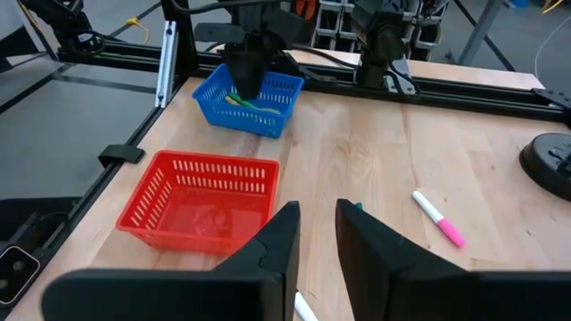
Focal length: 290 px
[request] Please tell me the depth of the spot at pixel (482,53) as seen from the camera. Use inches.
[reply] 100.4 inches
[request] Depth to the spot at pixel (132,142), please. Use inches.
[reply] 17.5 inches
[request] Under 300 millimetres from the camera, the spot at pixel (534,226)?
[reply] nope
